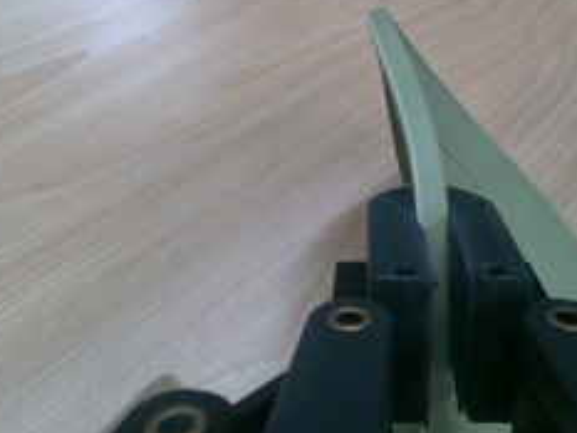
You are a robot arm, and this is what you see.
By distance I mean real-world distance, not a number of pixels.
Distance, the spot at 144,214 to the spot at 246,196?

38 mm

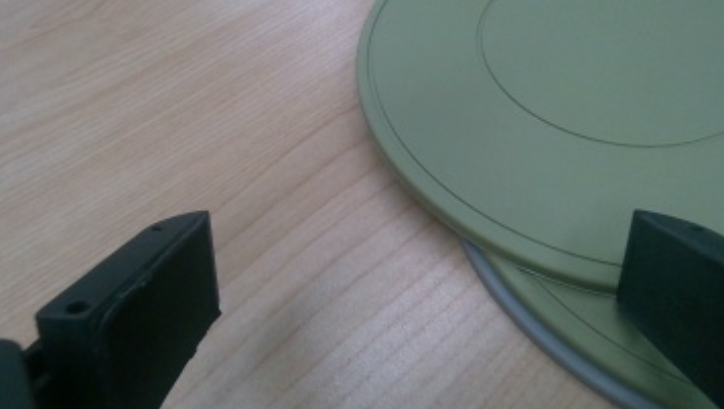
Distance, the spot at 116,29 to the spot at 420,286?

173 mm

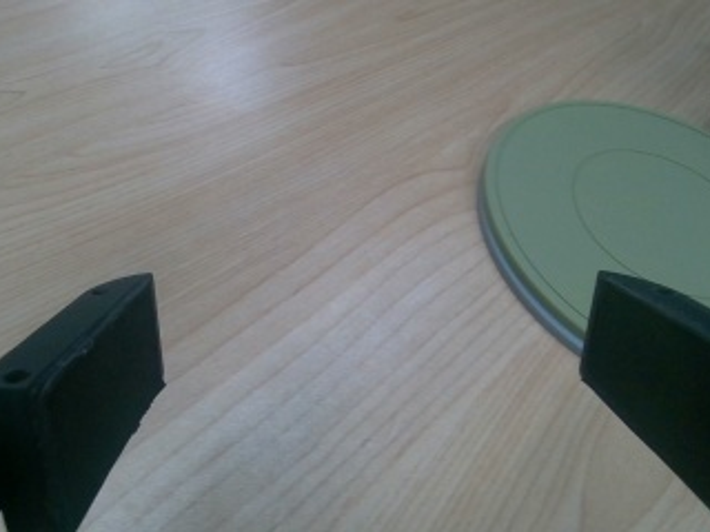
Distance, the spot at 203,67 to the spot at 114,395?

212 mm

